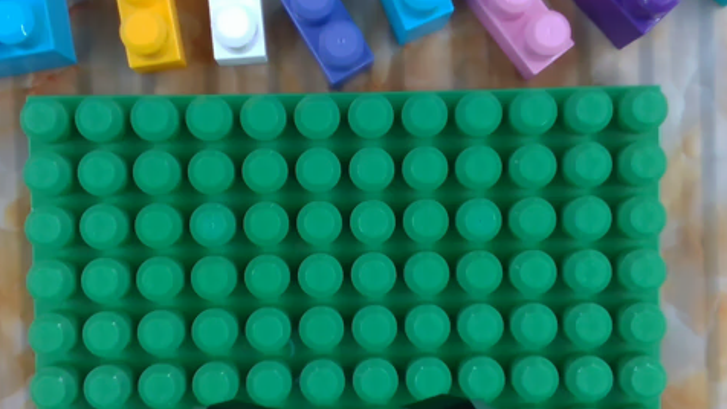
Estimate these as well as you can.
> Along the viewing direction, how far away is the spot at pixel [562, 405]?
41.7 centimetres.
> Is the spot at pixel [526, 60] less than 20 centimetres out from the lens? Write 1 for yes and 0 for no.
0
> How far does the spot at pixel [222, 362] lie from the point of view of this shot?
40.7 centimetres.
